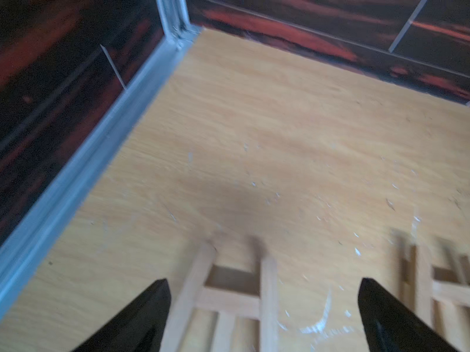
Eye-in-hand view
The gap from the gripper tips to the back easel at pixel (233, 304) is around 5.0 inches.
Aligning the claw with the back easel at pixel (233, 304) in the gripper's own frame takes 1.1 inches left and 4.2 inches down.
